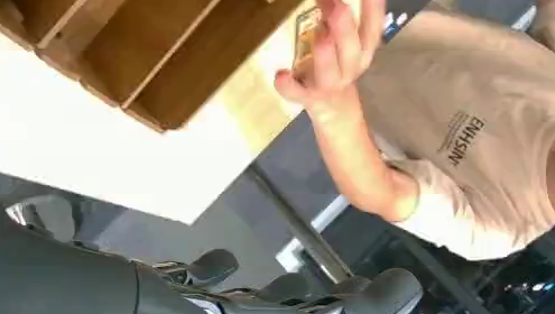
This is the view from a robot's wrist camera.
**Question:** I'd like the distance from the camera to the spot at pixel (536, 86). Round it.
**Answer:** 30 inches

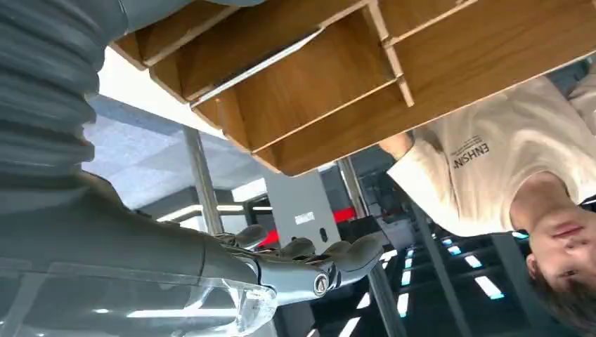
**Question:** I'd like the distance from the camera to the spot at pixel (324, 100). Round it.
**Answer:** 7 inches

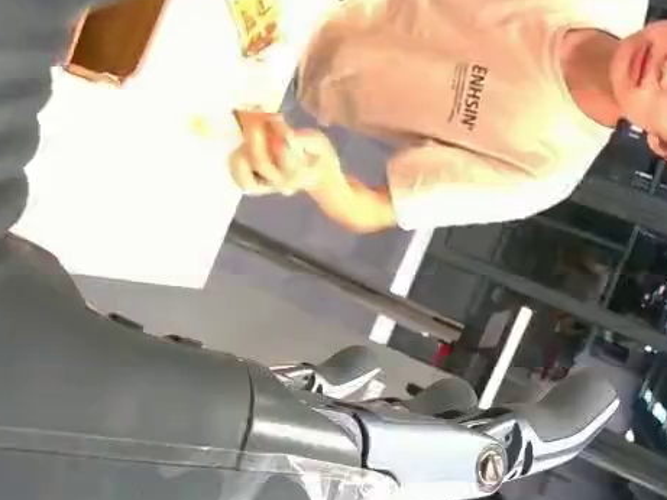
**Question:** I'd like the distance from the camera to the spot at pixel (456, 140). Round it.
**Answer:** 36 inches

